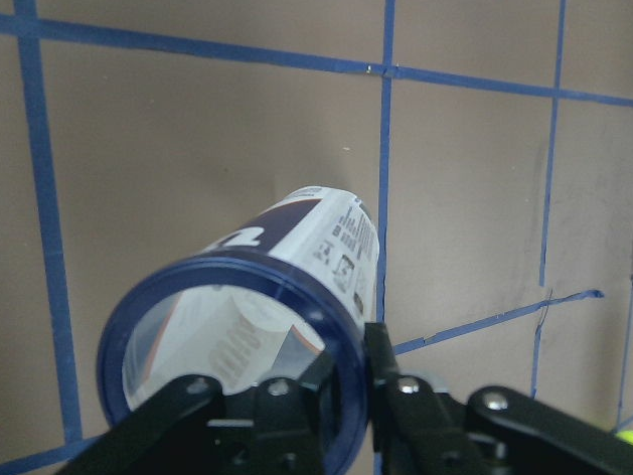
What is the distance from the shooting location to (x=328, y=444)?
134 millimetres

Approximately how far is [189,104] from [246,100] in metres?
0.038

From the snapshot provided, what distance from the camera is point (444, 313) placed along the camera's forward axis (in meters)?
0.452

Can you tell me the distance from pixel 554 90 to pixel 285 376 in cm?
49.9

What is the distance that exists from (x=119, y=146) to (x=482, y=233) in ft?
1.124

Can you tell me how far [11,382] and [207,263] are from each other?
7.86 inches

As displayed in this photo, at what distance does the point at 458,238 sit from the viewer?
447 mm

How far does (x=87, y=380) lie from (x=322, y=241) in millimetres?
194

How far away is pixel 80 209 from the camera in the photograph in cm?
26.6

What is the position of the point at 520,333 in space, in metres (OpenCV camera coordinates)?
(0.232, 0.109, 0.531)

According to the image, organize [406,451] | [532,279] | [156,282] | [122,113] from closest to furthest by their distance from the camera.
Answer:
[406,451] → [156,282] → [122,113] → [532,279]

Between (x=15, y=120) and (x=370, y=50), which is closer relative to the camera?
(x=15, y=120)

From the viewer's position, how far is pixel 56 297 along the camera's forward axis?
10.47 inches

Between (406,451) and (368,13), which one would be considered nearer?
(406,451)

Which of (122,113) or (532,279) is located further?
(532,279)

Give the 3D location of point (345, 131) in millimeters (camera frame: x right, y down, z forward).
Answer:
(22, -80, 356)

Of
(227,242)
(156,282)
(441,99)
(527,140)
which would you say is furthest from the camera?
(527,140)

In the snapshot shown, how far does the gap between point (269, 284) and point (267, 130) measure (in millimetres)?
209

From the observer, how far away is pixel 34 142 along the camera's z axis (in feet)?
0.817

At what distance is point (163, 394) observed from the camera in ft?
0.361

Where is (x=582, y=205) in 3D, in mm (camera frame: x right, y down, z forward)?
(321, -38, 564)

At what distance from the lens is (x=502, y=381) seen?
0.524 metres

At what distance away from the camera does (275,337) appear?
207 millimetres
